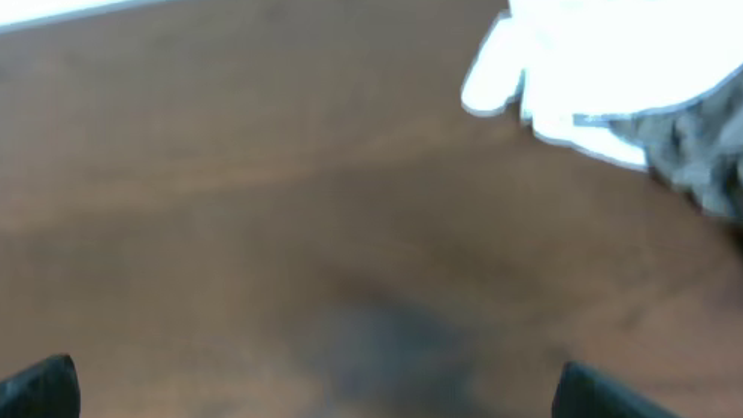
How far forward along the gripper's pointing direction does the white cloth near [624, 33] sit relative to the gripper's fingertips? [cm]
About 33.9 cm along the axis.

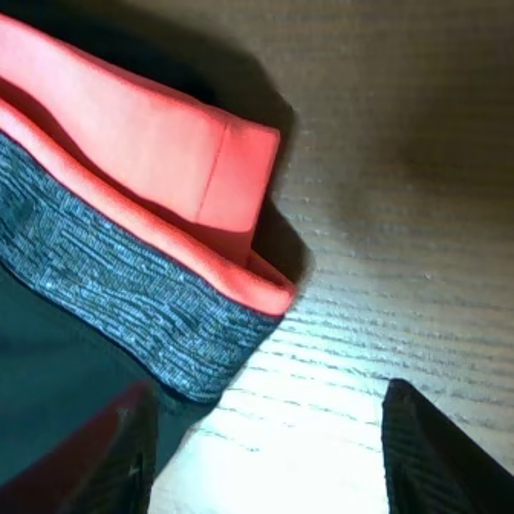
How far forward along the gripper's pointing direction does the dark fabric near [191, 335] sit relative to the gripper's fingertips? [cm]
About 4.8 cm along the axis.

